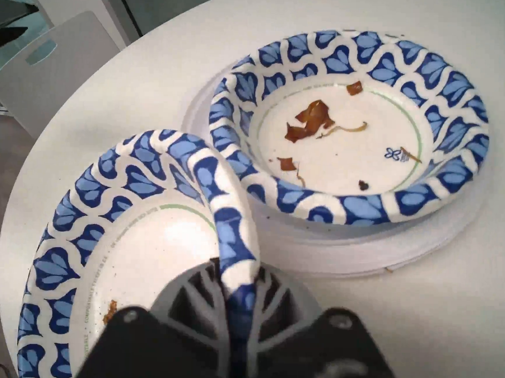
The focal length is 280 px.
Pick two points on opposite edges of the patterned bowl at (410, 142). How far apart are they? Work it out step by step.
Actual span ≈ 16.8 cm
Edge pixels: (209, 127), (488, 127)
Apparent span = 488 - 209 = 279 px
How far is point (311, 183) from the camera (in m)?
0.200
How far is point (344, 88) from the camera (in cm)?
24.2
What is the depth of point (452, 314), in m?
0.137
